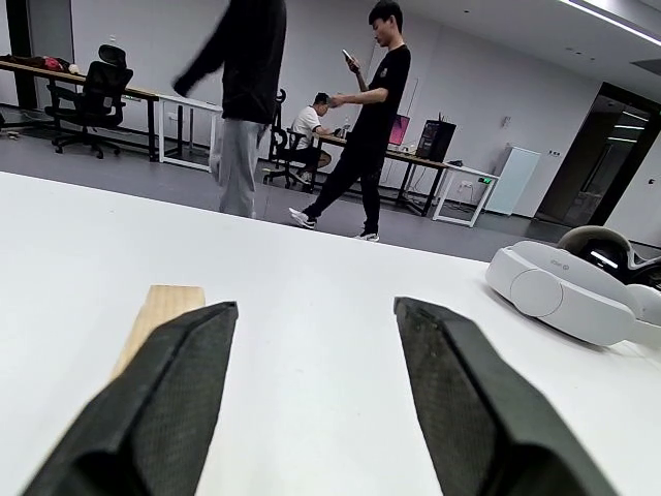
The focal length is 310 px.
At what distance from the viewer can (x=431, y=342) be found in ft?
0.244

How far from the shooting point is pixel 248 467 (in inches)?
5.70

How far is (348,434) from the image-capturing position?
6.77 inches

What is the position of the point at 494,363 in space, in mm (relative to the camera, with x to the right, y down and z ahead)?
(33, 18, 61)

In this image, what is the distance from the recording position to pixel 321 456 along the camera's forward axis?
0.518ft

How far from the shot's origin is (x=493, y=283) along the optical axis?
0.382 m

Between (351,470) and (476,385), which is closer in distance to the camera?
(476,385)

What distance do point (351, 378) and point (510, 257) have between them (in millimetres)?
273

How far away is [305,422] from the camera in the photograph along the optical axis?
17.2 cm

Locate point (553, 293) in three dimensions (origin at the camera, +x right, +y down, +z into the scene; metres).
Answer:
(0.237, 0.022, 0.327)

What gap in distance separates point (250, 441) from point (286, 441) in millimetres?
18

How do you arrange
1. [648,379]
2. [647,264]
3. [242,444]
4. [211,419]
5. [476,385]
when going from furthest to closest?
[647,264], [648,379], [242,444], [211,419], [476,385]

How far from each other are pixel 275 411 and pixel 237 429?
0.022 metres

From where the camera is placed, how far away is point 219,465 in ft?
0.469

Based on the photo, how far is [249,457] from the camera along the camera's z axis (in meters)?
0.149

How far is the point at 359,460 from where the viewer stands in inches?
6.31

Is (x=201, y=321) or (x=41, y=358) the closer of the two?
(x=201, y=321)

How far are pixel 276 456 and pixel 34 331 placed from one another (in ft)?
0.542

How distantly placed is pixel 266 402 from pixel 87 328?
0.126 metres

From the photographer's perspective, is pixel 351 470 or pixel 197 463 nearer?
pixel 197 463

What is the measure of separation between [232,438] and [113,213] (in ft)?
0.990

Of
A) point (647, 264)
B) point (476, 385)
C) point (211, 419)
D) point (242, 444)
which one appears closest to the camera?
point (476, 385)

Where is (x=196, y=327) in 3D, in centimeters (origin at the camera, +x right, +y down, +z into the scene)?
(-3.0, 1.3, 7.4)
